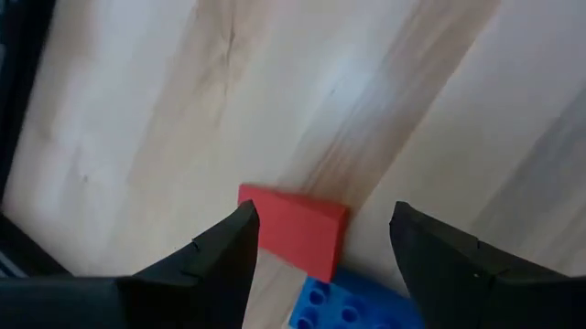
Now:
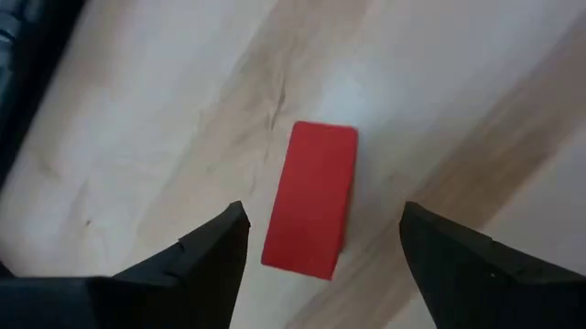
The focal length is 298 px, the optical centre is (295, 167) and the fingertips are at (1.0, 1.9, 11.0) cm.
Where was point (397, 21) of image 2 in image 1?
out of view
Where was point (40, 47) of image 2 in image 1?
[26, 21]
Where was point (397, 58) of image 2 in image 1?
out of view
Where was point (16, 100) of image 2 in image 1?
[13, 72]
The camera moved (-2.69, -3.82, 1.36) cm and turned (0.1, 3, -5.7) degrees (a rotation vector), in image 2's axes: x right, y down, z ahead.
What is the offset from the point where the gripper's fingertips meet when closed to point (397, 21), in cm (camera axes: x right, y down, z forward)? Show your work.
Match in image 1: out of view, so can't triangulate
Depth ≈ 11.9 cm
Right of the camera = (x - centre x) · depth / focal length = (397 - 295) · 11.9 / 298 = 4.1 cm
Down from the camera = (y - centre y) · depth / focal length = (21 - 167) · 11.9 / 298 = -5.8 cm
From the fingertips = (right, down, depth) - fingertips = (4.1, -5.8, 11.9) - (1.0, 1.9, 11.0) = (3.1, -7.7, 0.9) cm
Would the fingertips close on that exact spot? no
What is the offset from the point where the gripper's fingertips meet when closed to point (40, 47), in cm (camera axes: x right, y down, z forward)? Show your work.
Match in image 1: (26, 21)
Lens distortion: small
Without the rotation = (26, 21) rotated by (-0.1, -3, 5.7) degrees = (14, -14)
Shift in y = -14 - 47 = -61 px
Pixels from centre = -14 - 167 = -181 px
Depth = (focal length · move down - pixels from centre · move ahead) / shift = (298 · (-3.82) - (-181) · 1.36) / (-61) = (-1138.36 - (-246.16)) / (-61) = -892.2 / (-61) = 14.6 cm
Right of the camera ≈ -12.7 cm
Down from the camera ≈ -6.0 cm
From the fingertips = (right, down, depth) - fingertips = (-12.7, -6.0, 14.6) - (1.0, 1.9, 11.0) = (-13.7, -7.9, 3.6) cm
Would the fingertips close on that exact spot? no
